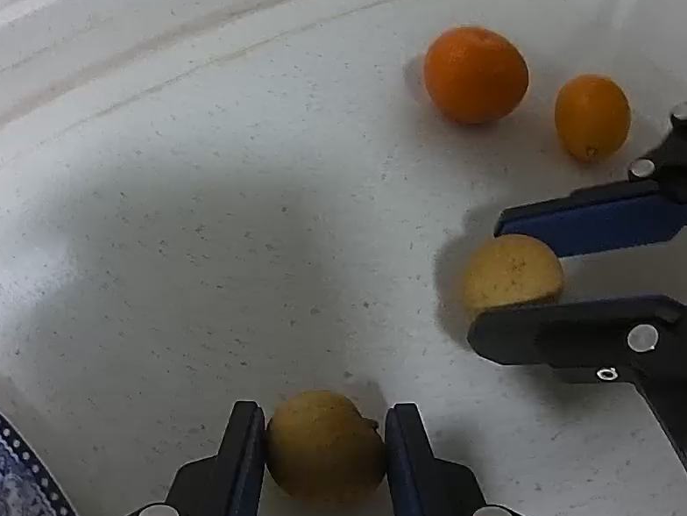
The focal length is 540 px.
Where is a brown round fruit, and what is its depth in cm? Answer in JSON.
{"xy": [322, 447], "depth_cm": 11.3}
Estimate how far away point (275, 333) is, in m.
0.149
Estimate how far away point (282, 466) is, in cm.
11.5
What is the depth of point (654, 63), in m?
0.251
